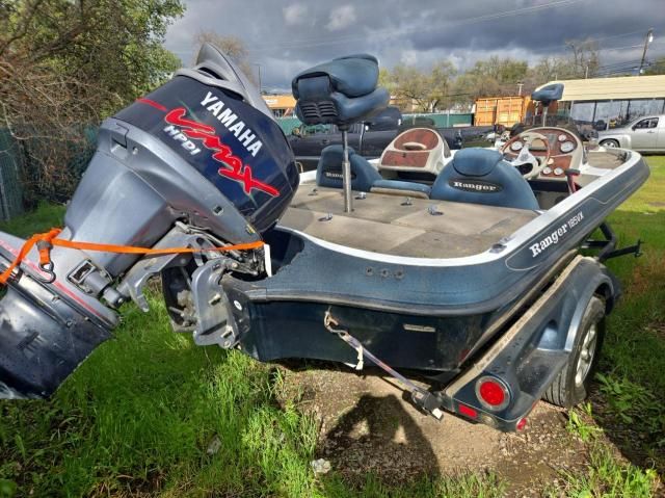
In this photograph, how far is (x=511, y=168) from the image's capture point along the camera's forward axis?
111 inches

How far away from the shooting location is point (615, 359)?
2.94 meters

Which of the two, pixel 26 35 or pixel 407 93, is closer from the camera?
pixel 26 35

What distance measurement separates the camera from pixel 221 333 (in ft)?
6.02

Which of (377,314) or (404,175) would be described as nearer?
(377,314)

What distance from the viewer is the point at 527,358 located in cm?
209

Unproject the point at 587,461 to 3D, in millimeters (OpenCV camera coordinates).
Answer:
(1237, 1028, 2152)

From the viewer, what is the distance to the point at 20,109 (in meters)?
5.48

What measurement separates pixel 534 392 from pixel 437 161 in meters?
2.86

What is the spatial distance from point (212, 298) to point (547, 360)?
1.58 meters

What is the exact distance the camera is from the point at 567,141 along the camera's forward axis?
13.8 feet

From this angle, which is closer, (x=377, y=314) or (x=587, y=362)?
(x=377, y=314)

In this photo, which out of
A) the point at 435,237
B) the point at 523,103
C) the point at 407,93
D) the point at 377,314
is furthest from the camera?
the point at 407,93

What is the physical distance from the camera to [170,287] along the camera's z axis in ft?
6.40

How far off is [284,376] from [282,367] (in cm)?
11

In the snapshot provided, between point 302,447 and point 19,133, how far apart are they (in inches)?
236

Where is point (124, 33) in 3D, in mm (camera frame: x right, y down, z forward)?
(-3614, -3732, 7699)

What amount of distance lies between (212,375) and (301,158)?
25.8 feet

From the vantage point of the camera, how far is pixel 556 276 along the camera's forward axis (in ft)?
8.82

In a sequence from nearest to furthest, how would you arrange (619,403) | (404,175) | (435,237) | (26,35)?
(435,237) → (619,403) → (404,175) → (26,35)

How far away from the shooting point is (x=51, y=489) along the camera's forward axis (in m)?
2.07

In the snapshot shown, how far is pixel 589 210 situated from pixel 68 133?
6.04 m

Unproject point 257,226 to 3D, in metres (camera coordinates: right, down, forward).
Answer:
(-0.30, -0.09, 1.79)
